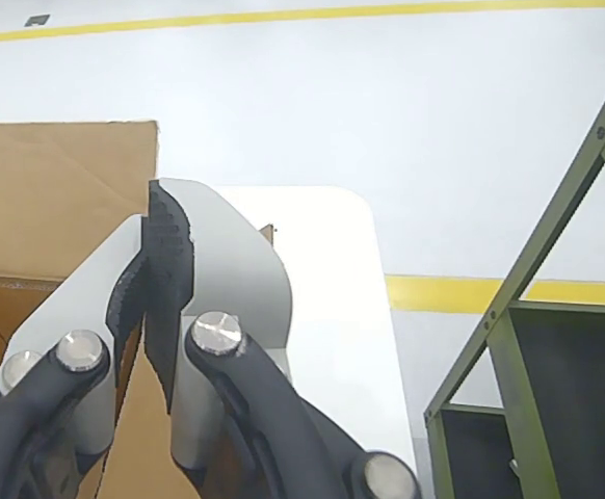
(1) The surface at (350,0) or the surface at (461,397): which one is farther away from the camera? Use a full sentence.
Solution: As for the surface at (350,0) and the surface at (461,397), the farther away is the surface at (350,0).
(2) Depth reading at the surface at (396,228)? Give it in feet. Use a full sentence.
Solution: From the lens, the surface at (396,228) is about 4.7 ft away.
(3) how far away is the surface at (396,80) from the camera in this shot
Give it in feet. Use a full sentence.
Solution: The camera is separated from the surface at (396,80) by 6.2 ft.
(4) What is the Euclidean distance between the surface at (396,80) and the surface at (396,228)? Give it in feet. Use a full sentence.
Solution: The direct distance between the surface at (396,80) and the surface at (396,228) works out to 2.3 ft.
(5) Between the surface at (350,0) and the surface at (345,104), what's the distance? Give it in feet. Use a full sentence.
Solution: The surface at (350,0) and the surface at (345,104) are 2.6 ft apart.
